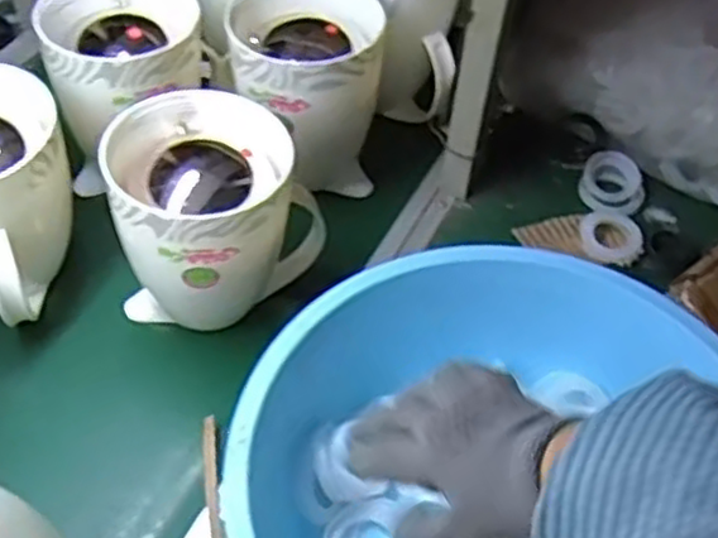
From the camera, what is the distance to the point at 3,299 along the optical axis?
2.297ft

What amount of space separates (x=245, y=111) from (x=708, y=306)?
0.465 metres

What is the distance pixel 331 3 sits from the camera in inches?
32.95

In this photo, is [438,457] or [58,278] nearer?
[438,457]

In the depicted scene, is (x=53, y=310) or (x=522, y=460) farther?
(x=53, y=310)

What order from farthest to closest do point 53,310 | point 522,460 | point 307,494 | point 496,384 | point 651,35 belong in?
point 651,35 → point 53,310 → point 307,494 → point 496,384 → point 522,460

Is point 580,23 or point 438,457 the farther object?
point 580,23

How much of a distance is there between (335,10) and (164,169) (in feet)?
0.849

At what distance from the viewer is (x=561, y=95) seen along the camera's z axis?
917mm

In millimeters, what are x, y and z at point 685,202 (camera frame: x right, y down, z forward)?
(352, -72, 917)

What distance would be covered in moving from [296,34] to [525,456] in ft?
1.750

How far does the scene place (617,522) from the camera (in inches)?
14.70

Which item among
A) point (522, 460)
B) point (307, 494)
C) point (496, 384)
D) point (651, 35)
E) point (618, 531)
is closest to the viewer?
point (618, 531)

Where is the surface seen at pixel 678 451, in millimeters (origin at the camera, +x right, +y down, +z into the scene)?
(139, 80, 372)

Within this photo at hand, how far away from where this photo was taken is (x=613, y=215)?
886 mm

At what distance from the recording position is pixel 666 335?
632mm

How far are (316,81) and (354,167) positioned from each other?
0.538ft

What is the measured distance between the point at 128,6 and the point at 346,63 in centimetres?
25.1

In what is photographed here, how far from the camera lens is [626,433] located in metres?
0.388

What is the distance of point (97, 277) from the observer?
81.3 centimetres

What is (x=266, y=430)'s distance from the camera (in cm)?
59.6

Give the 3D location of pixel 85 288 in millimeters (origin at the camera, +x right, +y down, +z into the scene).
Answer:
(-265, 19, 808)

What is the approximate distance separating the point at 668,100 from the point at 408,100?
0.939 feet
